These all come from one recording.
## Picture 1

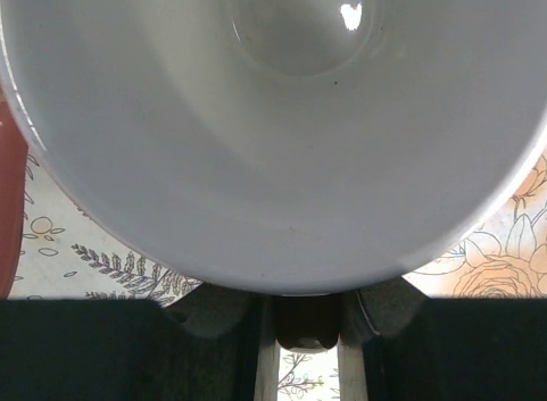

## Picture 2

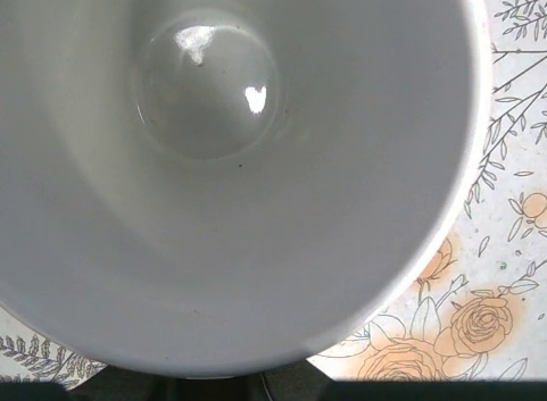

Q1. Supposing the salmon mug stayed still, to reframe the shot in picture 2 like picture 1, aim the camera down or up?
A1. down

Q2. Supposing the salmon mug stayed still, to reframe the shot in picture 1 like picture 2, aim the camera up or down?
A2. up

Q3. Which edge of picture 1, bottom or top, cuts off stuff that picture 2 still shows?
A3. top

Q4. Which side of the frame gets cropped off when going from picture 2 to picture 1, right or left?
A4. right

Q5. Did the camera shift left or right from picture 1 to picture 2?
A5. right

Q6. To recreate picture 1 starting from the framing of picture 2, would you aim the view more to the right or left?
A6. left

